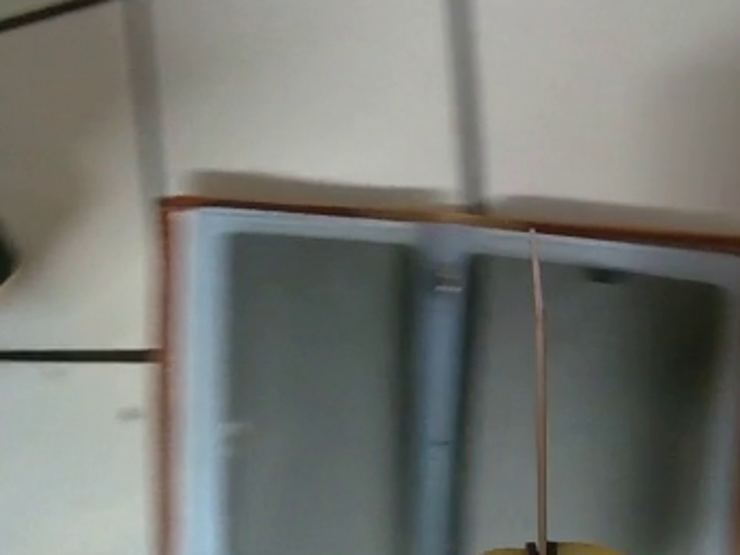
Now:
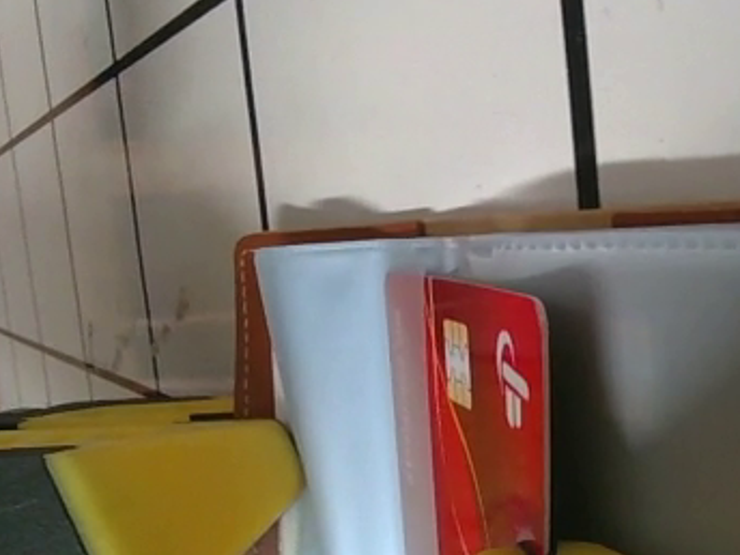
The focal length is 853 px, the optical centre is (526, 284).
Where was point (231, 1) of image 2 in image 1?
[126, 1]
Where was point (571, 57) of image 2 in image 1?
[460, 55]
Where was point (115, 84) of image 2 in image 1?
out of view
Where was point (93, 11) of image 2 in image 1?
out of view
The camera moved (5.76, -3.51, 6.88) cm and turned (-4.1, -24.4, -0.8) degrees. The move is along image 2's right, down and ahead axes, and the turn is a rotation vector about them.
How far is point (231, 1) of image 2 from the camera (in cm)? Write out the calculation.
In image 1: (126, 1)
Lens distortion: small
With the camera's turn undone = (126, 1) rotated by (4.1, 24.4, 0.8) degrees = (515, -41)
Disparity in x = 515 - 231 = 284 px
Pixels from centre = 515 - 526 = -11 px
Depth = (focal length * move right - pixels from centre * move ahead) / disparity = (853 * 5.76 - (-11) * 6.88) / 284 = (4913.28 - (-75.68)) / 284 = 4988.96 / 284 = 17.6 cm
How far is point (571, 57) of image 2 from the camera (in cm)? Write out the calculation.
In image 1: (460, 55)
Lens distortion: small
With the camera's turn undone = (460, 55) rotated by (4.1, 24.4, 0.8) degrees = (843, -28)
Disparity in x = 843 - 571 = 272 px
Pixels from centre = 843 - 526 = 317 px
Depth = (focal length * move right - pixels from centre * move ahead) / disparity = (853 * 5.76 - 317 * 6.88) / 272 = (4913.28 - 2180.96) / 272 = 2732.32 / 272 = 10.0 cm
